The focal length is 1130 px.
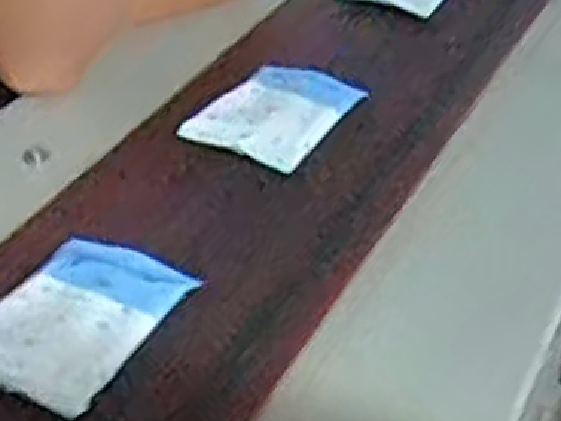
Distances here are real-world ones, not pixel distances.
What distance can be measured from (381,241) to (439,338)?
14.1 centimetres

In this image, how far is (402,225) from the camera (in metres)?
1.217

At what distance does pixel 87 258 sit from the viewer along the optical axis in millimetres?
660

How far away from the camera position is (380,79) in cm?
109.6

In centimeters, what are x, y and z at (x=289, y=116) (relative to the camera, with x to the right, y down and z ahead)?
(0.6, -6.5, 79.2)

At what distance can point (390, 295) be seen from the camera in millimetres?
1275

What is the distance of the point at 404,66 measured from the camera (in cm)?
106.9

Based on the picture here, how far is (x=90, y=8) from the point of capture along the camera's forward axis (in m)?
0.752

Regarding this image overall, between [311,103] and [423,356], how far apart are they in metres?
0.562

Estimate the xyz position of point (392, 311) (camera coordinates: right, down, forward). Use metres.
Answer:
(0.127, 0.115, 1.293)

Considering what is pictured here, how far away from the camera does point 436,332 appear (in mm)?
1281

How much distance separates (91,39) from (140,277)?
197mm

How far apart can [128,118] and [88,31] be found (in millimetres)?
63

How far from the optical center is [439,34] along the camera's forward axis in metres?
1.035

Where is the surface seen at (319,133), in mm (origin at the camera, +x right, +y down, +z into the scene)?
(27, -54, 787)

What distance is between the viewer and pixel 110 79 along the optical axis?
0.769m

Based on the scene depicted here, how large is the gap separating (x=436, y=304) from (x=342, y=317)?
11.0 centimetres
